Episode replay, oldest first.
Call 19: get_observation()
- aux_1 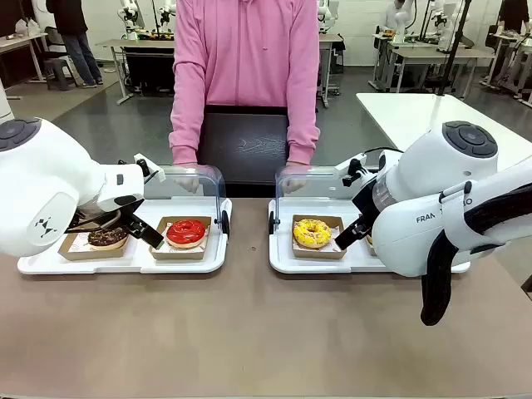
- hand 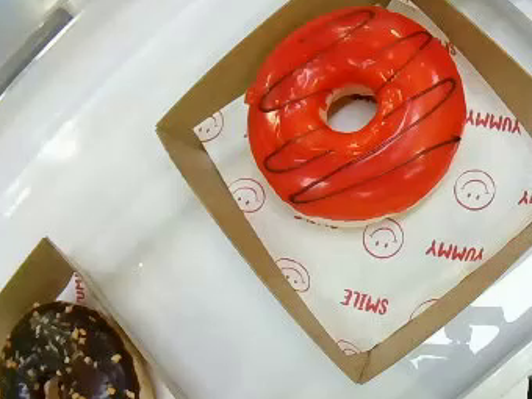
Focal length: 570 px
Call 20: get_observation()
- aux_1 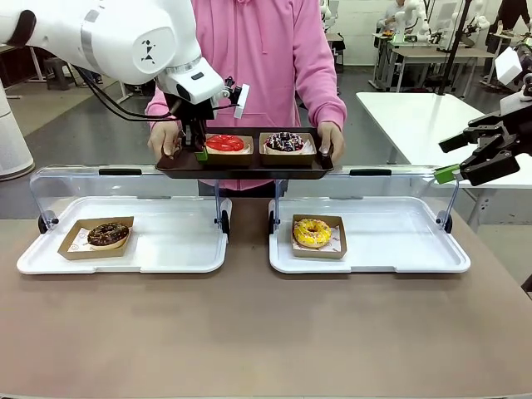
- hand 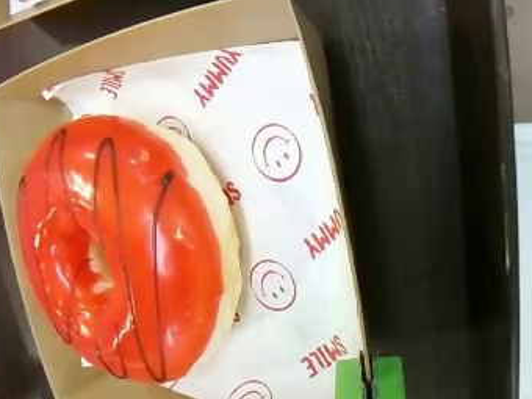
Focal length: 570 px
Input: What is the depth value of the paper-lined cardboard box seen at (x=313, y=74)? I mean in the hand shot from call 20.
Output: 13.9 centimetres
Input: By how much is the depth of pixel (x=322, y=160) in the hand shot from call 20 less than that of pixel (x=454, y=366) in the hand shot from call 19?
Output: 6.3 centimetres
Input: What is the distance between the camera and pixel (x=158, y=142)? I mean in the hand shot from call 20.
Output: 16.7 centimetres
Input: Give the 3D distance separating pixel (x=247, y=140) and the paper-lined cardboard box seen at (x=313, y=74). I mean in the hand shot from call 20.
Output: 3.5 centimetres
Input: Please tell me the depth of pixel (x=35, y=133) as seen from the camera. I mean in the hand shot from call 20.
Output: 21.1 centimetres
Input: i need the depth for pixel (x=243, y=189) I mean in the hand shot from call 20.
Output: 17.2 centimetres
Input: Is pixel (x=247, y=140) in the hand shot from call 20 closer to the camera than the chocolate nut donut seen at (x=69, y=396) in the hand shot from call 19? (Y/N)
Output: Y
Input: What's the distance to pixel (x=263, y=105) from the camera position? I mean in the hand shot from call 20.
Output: 16.1 centimetres
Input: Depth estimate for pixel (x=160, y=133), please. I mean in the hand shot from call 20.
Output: 17.2 centimetres
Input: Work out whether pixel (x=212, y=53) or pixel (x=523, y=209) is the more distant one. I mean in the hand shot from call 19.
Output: pixel (x=212, y=53)
